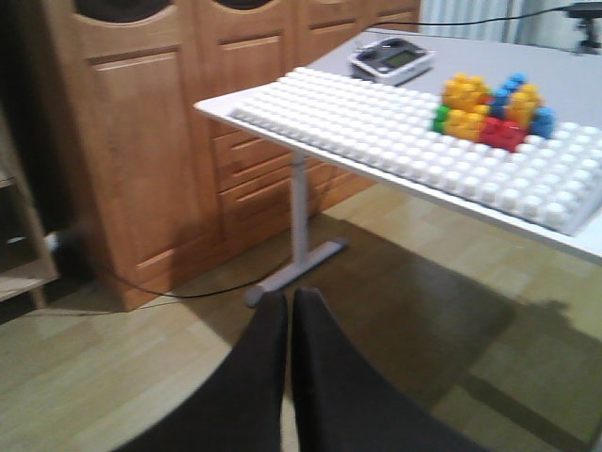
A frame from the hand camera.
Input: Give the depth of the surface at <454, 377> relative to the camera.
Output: 1266 mm
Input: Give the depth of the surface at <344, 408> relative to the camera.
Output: 68 mm
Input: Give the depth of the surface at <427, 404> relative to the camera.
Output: 1197 mm
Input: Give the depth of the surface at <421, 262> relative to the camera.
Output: 1721 mm
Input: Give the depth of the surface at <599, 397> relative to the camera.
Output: 1192 mm
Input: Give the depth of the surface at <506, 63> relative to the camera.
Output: 1046 mm
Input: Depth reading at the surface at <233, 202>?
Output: 1642 mm
